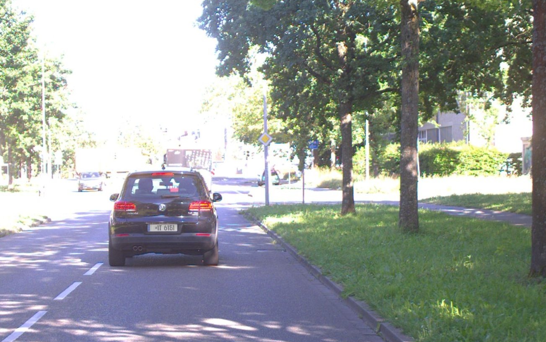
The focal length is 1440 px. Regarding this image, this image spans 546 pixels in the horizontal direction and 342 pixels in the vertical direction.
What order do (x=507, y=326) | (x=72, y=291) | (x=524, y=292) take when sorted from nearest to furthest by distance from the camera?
(x=507, y=326) < (x=524, y=292) < (x=72, y=291)

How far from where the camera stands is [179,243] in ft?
75.1

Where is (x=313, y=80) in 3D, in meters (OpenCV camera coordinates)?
(1.09, -2.46, 39.32)

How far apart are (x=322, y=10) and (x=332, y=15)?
29 cm

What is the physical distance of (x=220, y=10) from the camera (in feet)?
130

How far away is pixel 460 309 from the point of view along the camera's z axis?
13.6 meters

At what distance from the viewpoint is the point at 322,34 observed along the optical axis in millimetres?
36707

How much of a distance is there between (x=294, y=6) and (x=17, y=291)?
20368 mm

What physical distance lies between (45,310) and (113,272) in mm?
6093

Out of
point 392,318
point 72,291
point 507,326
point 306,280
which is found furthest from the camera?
point 306,280

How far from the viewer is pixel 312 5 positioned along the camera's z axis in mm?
37366

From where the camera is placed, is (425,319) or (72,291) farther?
(72,291)

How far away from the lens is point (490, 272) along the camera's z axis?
18498 mm

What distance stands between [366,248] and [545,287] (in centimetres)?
815

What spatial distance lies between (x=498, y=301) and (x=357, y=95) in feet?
85.4

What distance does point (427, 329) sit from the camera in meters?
12.7

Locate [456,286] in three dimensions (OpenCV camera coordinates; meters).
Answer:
(2.07, 1.29, 16.23)

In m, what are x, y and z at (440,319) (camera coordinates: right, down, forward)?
(1.52, 1.34, 13.12)

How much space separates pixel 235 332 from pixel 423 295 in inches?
98.6

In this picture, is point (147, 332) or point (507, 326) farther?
point (147, 332)

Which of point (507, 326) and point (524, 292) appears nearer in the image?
point (507, 326)

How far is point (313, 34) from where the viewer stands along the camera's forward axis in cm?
3684

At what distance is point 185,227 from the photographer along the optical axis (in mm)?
22968
